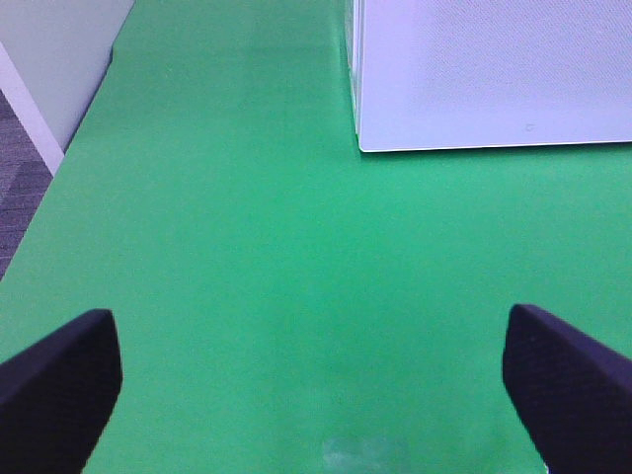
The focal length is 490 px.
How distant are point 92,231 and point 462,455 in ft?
1.301

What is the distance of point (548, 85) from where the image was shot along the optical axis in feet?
1.595

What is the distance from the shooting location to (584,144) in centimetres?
55.6

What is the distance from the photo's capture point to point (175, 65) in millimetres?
708

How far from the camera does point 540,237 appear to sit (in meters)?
0.472

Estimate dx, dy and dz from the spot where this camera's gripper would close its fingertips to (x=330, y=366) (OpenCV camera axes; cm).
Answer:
(1.3, 9.0, 27.3)

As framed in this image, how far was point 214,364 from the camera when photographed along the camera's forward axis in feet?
1.311

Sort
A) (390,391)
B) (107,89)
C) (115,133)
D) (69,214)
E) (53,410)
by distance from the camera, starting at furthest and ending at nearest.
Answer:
1. (107,89)
2. (115,133)
3. (69,214)
4. (390,391)
5. (53,410)

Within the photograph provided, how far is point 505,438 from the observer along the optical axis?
1.157ft

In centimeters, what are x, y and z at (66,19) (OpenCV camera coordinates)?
(-31.6, -25.0, 62.8)

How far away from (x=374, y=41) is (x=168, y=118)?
11.86 inches

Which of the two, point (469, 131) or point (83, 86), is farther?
point (83, 86)

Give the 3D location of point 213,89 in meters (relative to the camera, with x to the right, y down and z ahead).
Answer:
(-0.137, -0.172, 0.665)

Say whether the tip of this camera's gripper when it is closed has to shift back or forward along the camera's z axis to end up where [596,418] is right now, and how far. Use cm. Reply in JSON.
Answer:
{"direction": "back", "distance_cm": 3.3}

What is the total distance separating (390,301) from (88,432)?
348 millimetres

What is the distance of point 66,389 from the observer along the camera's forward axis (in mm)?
96

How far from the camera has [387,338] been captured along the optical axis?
16.08 inches

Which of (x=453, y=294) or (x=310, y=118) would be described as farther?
(x=310, y=118)

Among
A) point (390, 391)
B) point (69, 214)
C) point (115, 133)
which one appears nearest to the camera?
point (390, 391)

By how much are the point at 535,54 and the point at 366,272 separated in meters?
0.258

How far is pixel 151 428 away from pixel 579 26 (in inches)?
19.35

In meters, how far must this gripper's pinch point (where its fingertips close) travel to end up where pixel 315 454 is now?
0.269

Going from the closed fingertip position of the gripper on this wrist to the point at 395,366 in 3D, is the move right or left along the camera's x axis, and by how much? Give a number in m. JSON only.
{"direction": "right", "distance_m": 0.065}

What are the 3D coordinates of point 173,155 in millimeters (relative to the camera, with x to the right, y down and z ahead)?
(-166, -71, 577)

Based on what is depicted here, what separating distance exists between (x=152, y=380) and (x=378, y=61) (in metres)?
0.345

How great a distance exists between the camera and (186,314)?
43.3cm

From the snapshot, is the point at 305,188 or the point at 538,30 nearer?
the point at 538,30
